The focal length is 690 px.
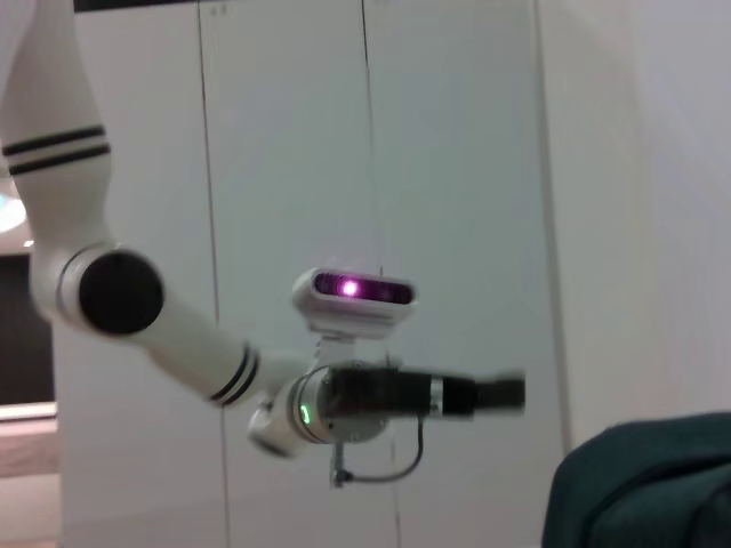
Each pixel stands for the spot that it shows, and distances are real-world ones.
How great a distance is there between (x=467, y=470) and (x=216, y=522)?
1.808ft

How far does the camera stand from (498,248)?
1.499 metres

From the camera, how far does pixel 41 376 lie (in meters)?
4.611

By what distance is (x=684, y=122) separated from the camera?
930mm

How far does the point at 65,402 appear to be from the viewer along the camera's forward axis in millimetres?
1514

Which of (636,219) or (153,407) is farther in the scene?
(153,407)

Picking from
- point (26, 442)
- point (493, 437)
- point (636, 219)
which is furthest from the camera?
point (26, 442)

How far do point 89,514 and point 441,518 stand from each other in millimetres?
759

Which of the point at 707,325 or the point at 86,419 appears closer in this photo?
the point at 707,325

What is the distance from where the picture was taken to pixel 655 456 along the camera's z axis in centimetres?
33.8

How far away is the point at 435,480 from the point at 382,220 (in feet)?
1.871

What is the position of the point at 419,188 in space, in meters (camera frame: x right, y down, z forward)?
(0.102, -0.193, 1.516)

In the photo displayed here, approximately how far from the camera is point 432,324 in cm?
149.2

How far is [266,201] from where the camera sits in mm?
1526

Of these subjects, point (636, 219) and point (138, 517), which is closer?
point (636, 219)

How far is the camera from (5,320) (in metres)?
4.630

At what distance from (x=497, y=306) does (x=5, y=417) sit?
4191mm

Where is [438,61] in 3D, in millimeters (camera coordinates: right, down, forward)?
(144, -477, 1536)

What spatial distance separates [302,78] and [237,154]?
22.4 cm

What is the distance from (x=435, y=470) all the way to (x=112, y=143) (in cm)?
100.9

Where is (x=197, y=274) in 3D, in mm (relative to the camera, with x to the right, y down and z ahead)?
(-386, -5, 1519)

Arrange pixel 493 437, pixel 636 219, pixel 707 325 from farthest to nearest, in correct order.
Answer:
pixel 493 437, pixel 636 219, pixel 707 325

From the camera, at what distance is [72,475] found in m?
1.512
